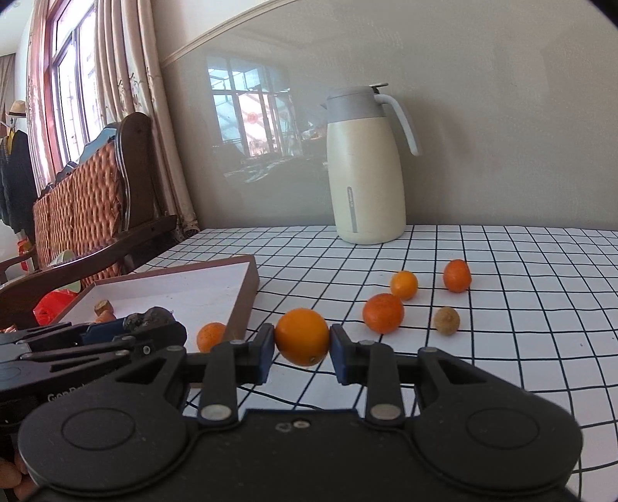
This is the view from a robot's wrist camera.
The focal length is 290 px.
Q: Which way would a fan aimed from the smooth orange at (458, 277) at the rough orange at (211, 333) push the air, right or left as seen by the camera?
A) left
B) right
A: A
Q: Cutting the photo along a vertical line between the cream thermos jug and the rough orange at (211, 333), which half, right or left, would the cream thermos jug end up in?
A) right
B) left
A: A
Q: To drag the smooth orange at (458, 277) away from the centre of the photo, which way should it be pulled, left or right?
A) right
B) left
A: A
Q: A time-of-flight sensor at the camera times light round trips. Which gives the shorter round trip: the small orange at (382, 311) or the cream thermos jug?
A) the cream thermos jug
B) the small orange
A: B
